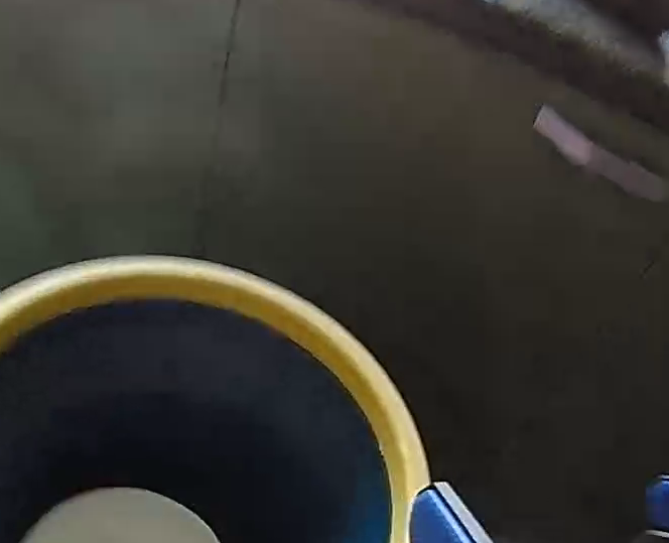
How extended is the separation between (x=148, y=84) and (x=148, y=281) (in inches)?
9.69

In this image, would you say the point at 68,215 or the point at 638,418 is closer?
the point at 68,215

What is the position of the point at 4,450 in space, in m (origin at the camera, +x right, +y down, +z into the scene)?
(-0.164, 0.091, 0.272)

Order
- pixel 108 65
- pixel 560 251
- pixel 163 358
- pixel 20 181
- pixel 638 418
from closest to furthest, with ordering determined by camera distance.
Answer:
pixel 163 358
pixel 108 65
pixel 560 251
pixel 20 181
pixel 638 418

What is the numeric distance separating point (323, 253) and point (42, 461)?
330mm

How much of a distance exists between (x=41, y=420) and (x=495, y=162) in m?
0.377

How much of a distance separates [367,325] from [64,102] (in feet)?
1.183

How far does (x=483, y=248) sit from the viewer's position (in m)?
0.539

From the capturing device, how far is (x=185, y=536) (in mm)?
349

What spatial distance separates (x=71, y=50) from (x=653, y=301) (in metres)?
0.567

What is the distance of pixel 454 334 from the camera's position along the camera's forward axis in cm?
61.7

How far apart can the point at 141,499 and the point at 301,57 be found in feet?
1.082

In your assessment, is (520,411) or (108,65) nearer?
(108,65)

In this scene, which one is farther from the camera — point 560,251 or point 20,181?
point 20,181

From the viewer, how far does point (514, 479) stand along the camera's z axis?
77.5cm

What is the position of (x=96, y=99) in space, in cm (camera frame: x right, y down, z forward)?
(-19.8, -15.3, 49.3)

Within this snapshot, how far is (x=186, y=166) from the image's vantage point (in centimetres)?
53.1

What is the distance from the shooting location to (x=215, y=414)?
341 millimetres

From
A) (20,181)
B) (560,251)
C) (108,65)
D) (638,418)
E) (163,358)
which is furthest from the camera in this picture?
(638,418)

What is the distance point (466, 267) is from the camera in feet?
1.823

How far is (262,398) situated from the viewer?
329 millimetres

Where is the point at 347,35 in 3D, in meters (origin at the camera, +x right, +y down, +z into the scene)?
(0.016, -0.170, 0.431)

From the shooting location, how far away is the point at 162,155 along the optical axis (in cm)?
52.5
